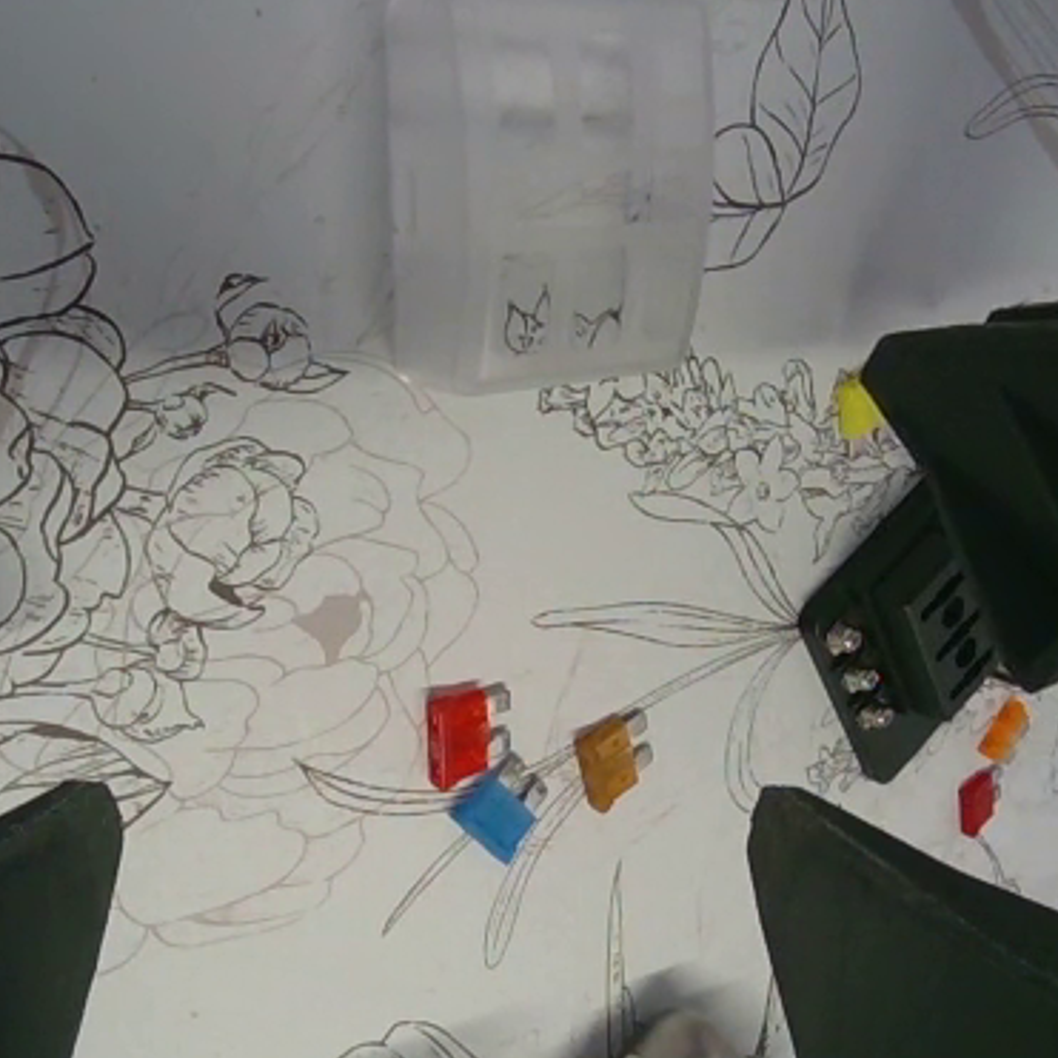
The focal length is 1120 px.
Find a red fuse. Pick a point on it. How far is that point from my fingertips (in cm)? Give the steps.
Where the fingertips would meet: pixel (393, 805), depth ≈ 15.0 cm
Red fuse: pixel (469, 745), depth ≈ 22.6 cm
Forward = object depth - fingertip depth = 22.6 - 15.0 = 7.6 cm
Right of the fingertips ≈ 1.2 cm
Down from the fingertips ≈ -0.3 cm
Distance = √(forward² + right² + down²) = √(7.6² + 1.2² + (-0.3)²) = 7.7 cm
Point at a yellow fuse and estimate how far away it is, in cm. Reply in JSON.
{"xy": [614, 759], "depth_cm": 25.0}
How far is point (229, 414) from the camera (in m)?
0.18
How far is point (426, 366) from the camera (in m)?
0.20
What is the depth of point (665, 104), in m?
0.20
